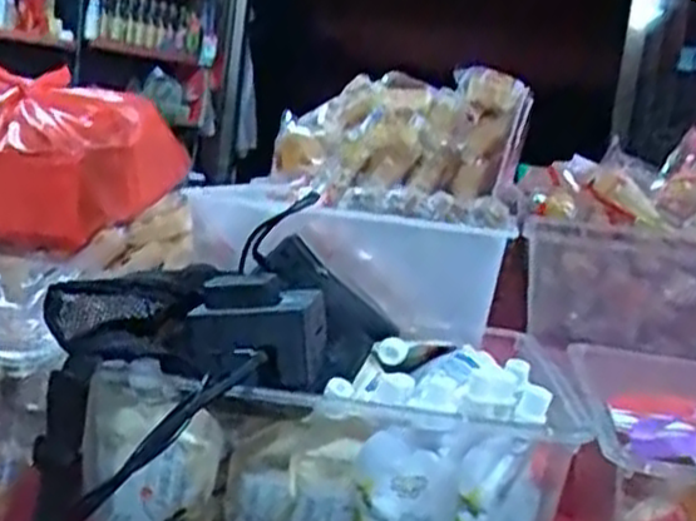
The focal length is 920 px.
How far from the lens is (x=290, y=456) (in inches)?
20.55

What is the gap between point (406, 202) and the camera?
3.086ft

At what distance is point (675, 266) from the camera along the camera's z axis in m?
1.089

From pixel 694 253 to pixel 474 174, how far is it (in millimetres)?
268

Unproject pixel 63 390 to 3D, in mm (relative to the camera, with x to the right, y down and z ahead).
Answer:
(-155, 71, 496)

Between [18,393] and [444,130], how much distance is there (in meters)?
0.701

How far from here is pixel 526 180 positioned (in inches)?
48.96

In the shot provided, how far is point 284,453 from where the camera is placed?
0.526 meters

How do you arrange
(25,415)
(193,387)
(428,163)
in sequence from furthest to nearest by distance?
(428,163)
(25,415)
(193,387)

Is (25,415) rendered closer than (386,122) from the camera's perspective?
Yes

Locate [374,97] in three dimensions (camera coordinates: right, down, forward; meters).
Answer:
(0.034, -0.212, 1.190)

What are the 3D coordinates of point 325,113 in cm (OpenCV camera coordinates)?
(-2.9, -19.2, 119.0)

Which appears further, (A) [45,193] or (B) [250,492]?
(A) [45,193]

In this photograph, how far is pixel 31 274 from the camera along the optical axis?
842 mm

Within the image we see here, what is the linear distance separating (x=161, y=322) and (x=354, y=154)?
64.8 centimetres

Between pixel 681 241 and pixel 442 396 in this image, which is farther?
pixel 681 241

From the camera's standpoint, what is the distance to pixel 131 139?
868 mm

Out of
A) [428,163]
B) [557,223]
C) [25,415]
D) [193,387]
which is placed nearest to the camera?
[193,387]

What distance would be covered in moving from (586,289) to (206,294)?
0.565m

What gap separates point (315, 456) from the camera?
51.5 centimetres

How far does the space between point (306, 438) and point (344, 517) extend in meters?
0.050

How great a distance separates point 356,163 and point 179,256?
1.110 feet

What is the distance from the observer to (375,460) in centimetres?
52.0
